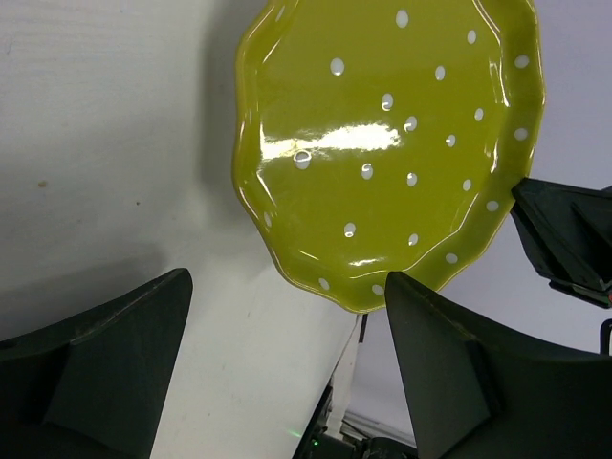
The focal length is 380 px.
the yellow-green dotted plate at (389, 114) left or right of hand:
Right
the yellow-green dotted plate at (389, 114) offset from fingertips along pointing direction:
79 millimetres
